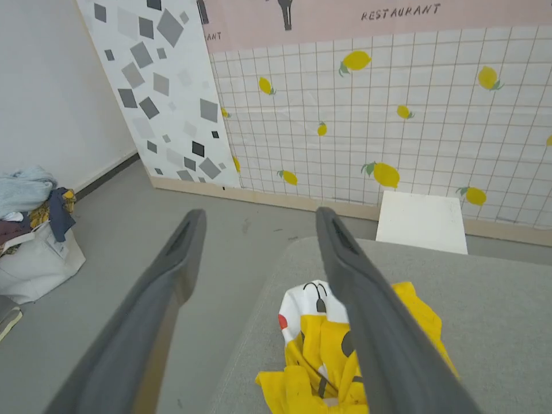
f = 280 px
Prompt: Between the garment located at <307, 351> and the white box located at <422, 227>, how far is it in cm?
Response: Around 63.0 cm.

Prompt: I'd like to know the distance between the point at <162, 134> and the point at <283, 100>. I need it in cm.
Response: About 57.8 cm apart.

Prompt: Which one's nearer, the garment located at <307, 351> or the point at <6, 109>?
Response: the garment located at <307, 351>

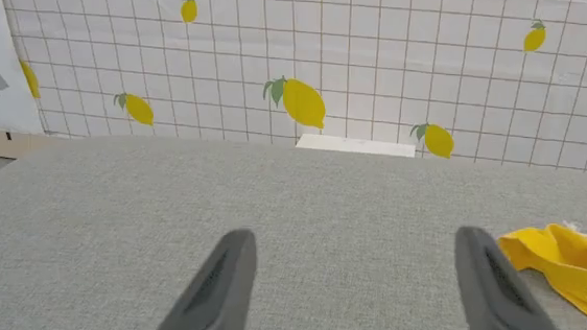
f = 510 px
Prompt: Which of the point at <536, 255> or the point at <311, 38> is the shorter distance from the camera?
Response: It's the point at <536, 255>.

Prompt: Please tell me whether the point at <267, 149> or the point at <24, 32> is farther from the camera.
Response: The point at <24, 32>.

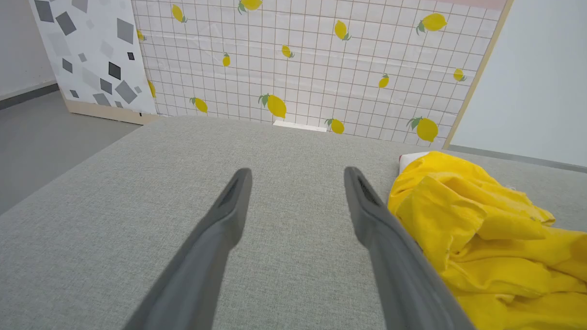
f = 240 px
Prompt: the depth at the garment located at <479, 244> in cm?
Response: Close to 19.4 cm.

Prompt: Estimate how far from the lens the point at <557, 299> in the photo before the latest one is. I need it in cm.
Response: Estimated at 25.6 cm.

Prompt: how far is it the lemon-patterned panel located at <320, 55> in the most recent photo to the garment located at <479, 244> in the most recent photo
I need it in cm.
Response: Estimated: 77.4 cm.

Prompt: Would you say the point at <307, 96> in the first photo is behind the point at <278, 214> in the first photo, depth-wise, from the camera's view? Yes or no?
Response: no

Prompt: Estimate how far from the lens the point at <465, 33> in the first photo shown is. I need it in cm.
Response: That's 65.4 cm.

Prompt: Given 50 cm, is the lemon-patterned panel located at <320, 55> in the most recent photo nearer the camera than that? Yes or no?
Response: no

